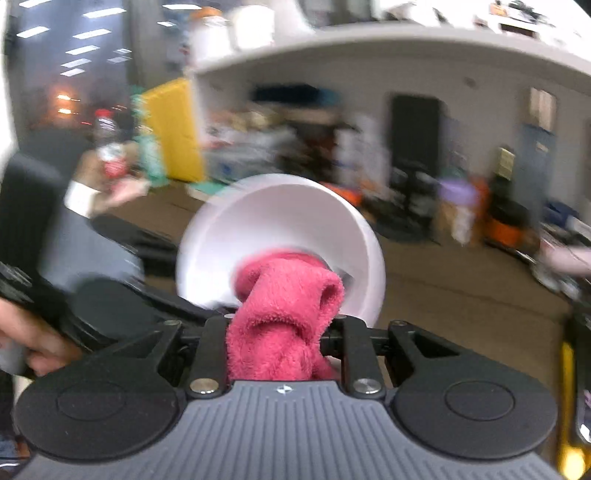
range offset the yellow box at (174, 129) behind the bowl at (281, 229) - 0.313 m
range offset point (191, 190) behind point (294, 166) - 0.073 m
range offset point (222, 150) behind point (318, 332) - 0.345 m
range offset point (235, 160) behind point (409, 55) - 0.118 m
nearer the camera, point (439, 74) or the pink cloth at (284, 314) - the pink cloth at (284, 314)
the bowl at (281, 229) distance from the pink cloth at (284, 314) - 0.115 m
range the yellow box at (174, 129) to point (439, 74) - 0.509 m
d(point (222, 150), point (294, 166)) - 0.128 m
